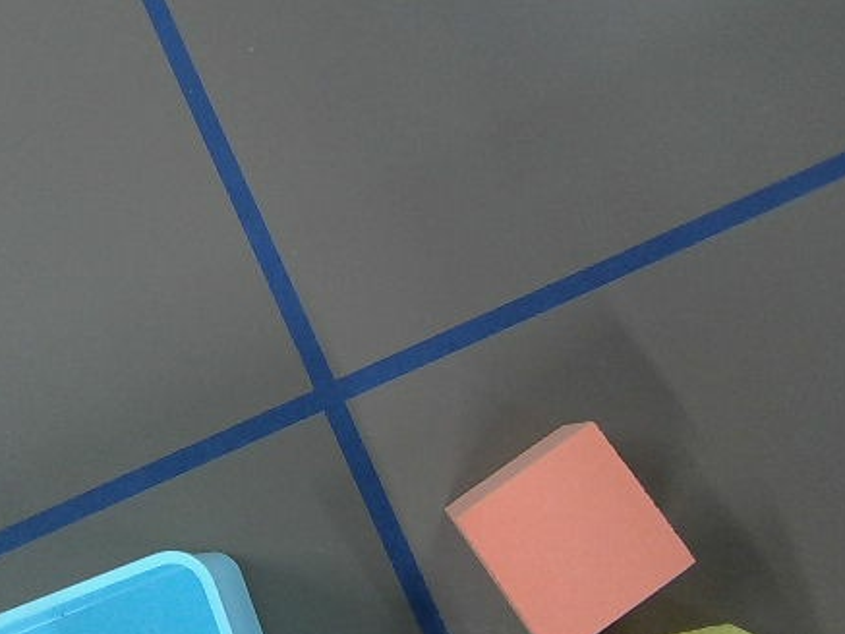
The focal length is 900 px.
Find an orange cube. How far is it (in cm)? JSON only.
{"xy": [563, 528], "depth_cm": 32.7}
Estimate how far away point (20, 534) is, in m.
0.40
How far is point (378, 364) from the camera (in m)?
0.40
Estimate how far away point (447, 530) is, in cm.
38.7
